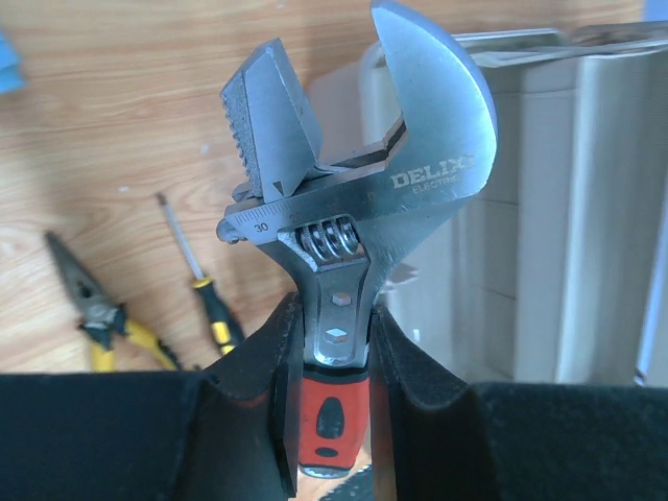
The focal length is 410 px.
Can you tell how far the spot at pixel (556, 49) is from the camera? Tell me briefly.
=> About 291 millimeters from the camera.
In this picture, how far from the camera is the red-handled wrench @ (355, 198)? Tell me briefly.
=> About 101 millimeters.
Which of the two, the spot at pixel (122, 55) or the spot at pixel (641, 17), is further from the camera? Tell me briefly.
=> The spot at pixel (641, 17), by depth.
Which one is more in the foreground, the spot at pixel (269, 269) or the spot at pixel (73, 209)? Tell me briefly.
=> Going with the spot at pixel (73, 209).
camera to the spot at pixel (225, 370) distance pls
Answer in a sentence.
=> I'd say 79 millimeters.
